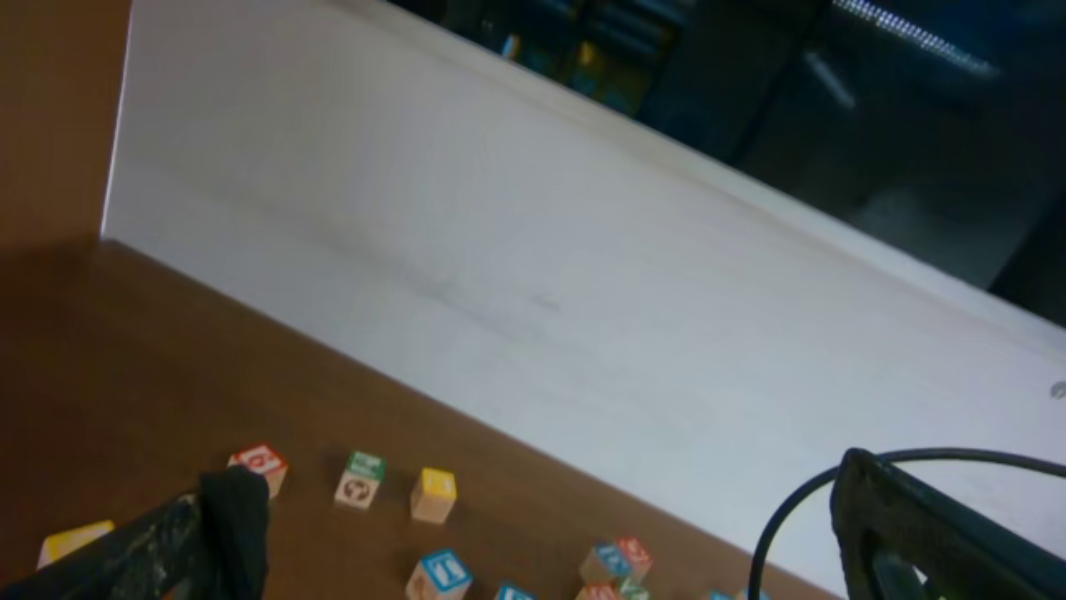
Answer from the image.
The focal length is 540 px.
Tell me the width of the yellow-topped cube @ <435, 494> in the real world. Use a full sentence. The estimated width of the yellow-topped cube @ <435, 494> is 3.6 cm.
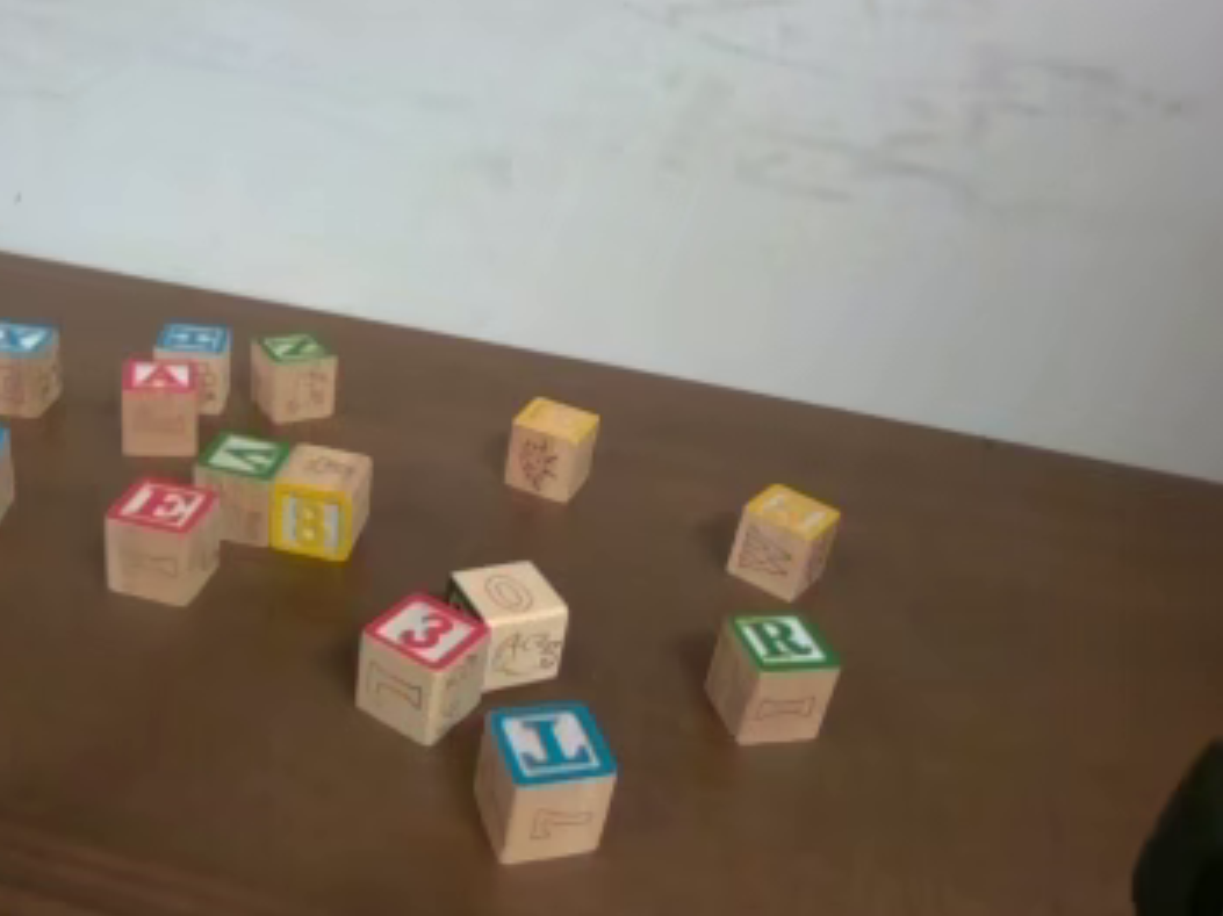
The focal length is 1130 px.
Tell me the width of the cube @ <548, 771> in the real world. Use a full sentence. The estimated width of the cube @ <548, 771> is 3.9 cm.
